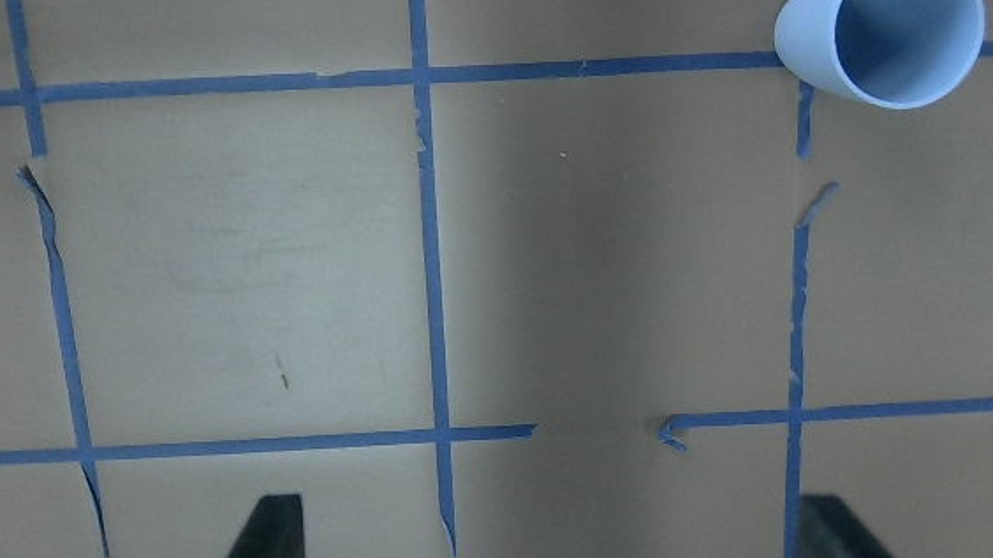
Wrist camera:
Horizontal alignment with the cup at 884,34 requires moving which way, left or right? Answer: It's right for the cup at 884,34.
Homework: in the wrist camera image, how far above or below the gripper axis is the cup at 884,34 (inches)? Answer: You need 5.2 inches up.
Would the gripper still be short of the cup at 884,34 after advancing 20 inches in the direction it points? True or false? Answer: false
